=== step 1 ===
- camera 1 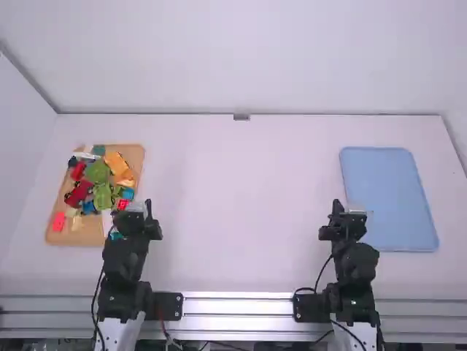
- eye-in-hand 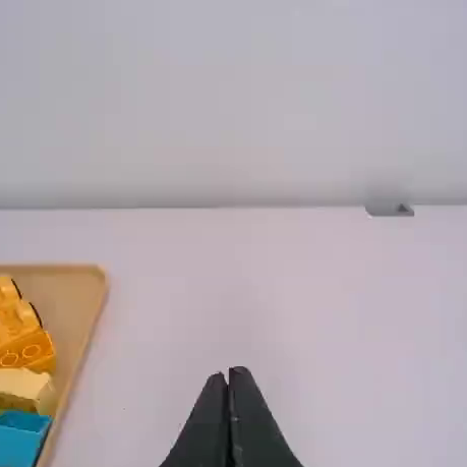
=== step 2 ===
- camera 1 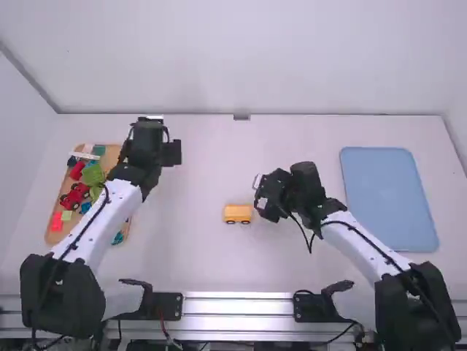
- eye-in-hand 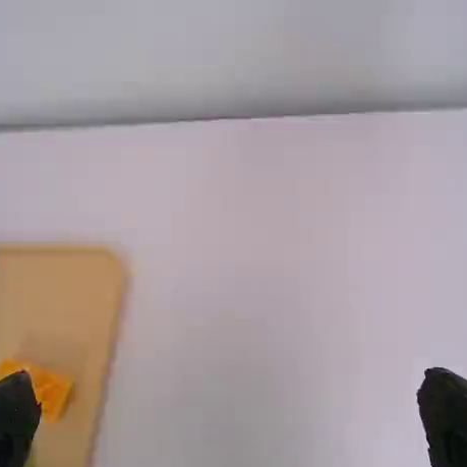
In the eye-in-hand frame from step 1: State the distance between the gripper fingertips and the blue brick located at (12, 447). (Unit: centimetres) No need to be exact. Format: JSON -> {"estimate_cm": 21}
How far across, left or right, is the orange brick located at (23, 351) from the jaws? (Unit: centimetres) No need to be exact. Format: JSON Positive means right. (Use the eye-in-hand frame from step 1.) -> {"right_cm": -16}
